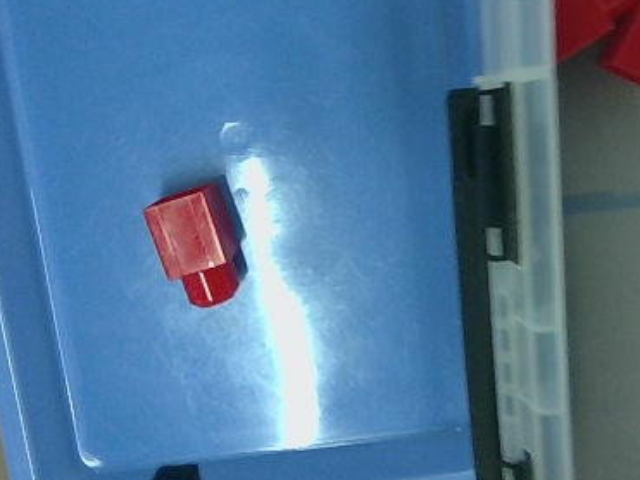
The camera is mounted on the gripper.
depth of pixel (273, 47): 392 millimetres
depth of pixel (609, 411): 422 millimetres
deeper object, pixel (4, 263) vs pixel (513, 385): pixel (4, 263)
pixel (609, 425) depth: 424 millimetres
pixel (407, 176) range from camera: 402 millimetres
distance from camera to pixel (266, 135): 402 millimetres
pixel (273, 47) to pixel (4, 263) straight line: 167 millimetres
